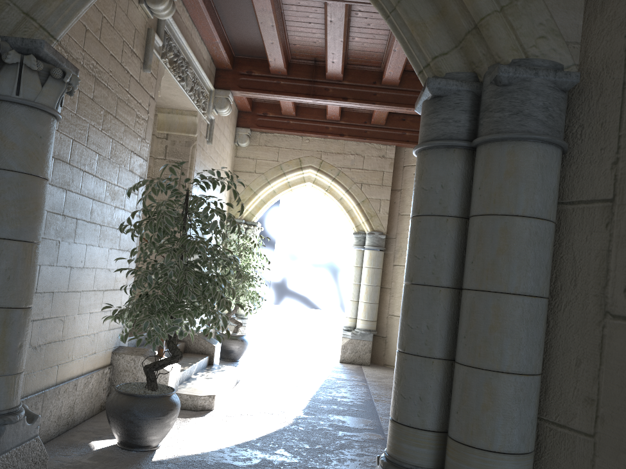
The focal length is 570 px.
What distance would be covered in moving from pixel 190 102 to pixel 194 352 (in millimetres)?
2361

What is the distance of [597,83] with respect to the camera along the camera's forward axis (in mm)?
1761

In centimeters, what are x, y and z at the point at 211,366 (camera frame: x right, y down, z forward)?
(-97, 126, 538)

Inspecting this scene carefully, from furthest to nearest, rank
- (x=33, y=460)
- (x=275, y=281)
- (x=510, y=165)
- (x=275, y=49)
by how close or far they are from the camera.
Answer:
(x=275, y=281)
(x=275, y=49)
(x=33, y=460)
(x=510, y=165)

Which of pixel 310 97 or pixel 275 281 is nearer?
pixel 310 97

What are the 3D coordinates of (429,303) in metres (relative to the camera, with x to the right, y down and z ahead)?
(0.38, 0.22, 1.85)

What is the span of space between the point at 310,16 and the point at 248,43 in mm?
925

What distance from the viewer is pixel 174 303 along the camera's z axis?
3.09m

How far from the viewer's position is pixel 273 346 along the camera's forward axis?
839 centimetres

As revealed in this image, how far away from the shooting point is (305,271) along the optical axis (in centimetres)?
939

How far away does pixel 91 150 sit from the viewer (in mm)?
3294

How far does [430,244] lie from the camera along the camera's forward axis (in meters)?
1.87

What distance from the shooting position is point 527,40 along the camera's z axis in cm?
176

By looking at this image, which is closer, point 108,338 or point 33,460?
point 33,460

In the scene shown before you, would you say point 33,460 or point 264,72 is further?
point 264,72

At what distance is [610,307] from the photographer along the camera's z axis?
5.28 ft

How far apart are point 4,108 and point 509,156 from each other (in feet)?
5.42

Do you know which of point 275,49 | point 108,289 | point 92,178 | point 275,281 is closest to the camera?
point 92,178

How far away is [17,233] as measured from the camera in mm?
1943

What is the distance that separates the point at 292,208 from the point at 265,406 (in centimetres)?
535

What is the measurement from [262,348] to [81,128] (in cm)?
537

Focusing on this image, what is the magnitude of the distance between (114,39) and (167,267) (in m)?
1.45

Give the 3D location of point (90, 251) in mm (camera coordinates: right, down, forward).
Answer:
(-1332, 101, 3410)
